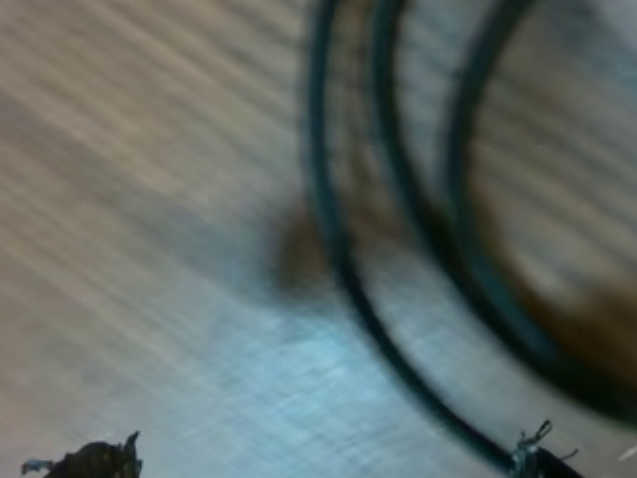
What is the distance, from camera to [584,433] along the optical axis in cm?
10.9

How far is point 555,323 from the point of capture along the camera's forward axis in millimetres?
103

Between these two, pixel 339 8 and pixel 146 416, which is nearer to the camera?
pixel 339 8

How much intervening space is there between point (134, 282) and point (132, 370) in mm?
21

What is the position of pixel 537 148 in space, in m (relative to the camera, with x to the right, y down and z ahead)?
(0.033, -0.014, 0.095)

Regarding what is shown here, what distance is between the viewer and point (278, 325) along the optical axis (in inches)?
4.73

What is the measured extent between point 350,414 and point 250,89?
0.063 metres

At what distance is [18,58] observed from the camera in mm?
117

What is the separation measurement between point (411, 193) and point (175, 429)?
75 millimetres

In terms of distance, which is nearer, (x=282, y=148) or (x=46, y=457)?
(x=282, y=148)

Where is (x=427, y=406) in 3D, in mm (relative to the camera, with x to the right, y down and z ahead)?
(20, 31, 116)

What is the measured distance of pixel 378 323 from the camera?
113 mm

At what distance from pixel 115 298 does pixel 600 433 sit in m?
0.095

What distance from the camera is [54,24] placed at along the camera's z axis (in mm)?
113

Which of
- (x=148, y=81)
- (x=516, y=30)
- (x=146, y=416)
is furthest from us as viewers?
(x=146, y=416)

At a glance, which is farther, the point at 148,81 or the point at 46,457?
the point at 46,457

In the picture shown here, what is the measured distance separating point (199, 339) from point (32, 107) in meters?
0.054

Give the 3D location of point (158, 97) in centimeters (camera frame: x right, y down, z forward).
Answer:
(-2.8, -2.5, 11.1)

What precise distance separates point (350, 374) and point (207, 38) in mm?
65

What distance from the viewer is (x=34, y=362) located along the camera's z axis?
0.470 feet

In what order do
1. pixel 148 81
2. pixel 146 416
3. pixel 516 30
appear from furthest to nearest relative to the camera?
pixel 146 416
pixel 148 81
pixel 516 30

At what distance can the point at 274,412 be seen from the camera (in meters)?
0.127

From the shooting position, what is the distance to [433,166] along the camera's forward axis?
10.0 centimetres
